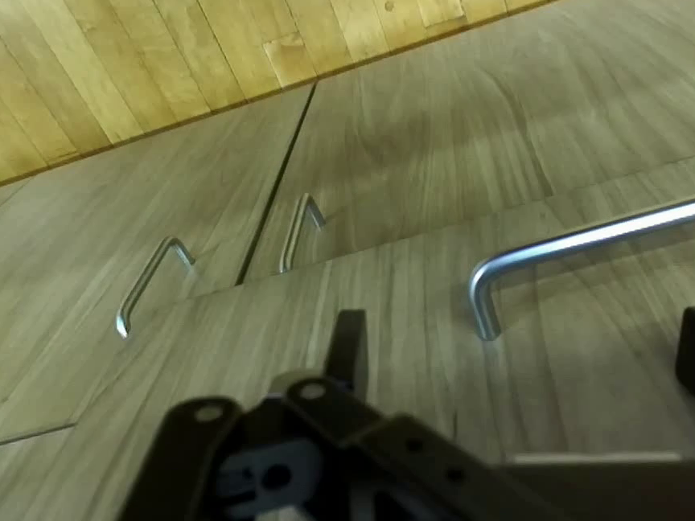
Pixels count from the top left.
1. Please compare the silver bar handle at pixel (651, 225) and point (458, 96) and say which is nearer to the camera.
The silver bar handle at pixel (651, 225) sits closer.
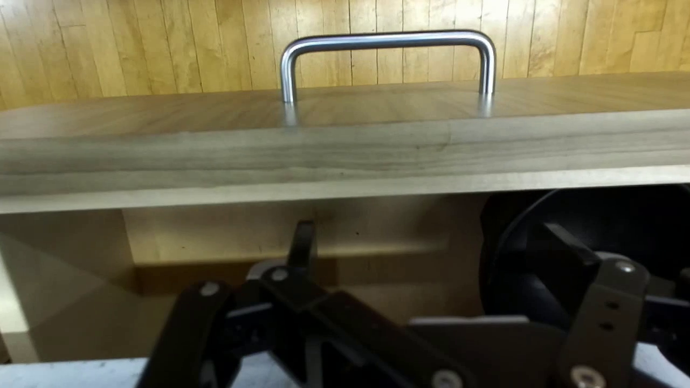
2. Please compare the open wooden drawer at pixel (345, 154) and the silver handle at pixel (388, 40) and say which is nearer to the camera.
The open wooden drawer sits closer.
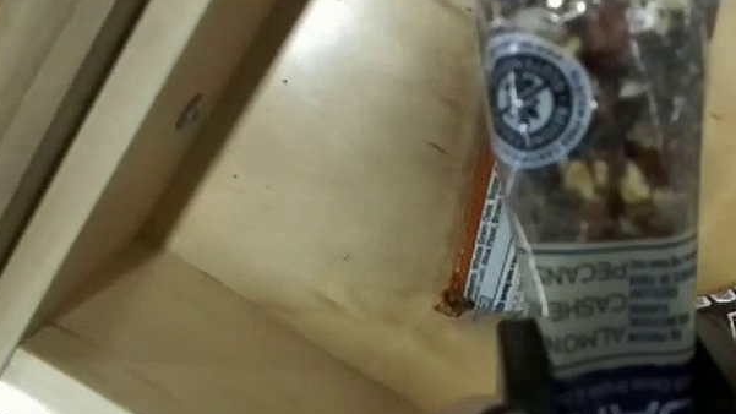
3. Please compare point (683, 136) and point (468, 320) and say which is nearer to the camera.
Point (683, 136) sits closer.
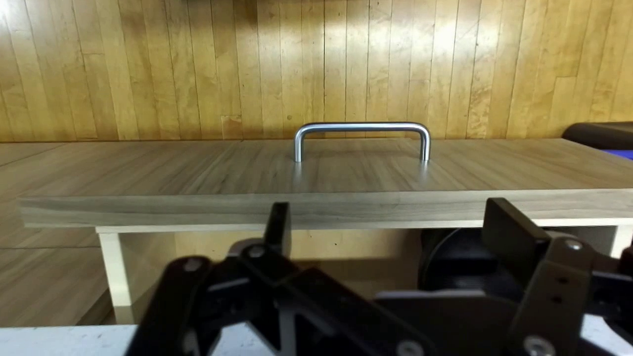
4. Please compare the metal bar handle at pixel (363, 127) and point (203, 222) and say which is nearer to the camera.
Point (203, 222) sits closer.
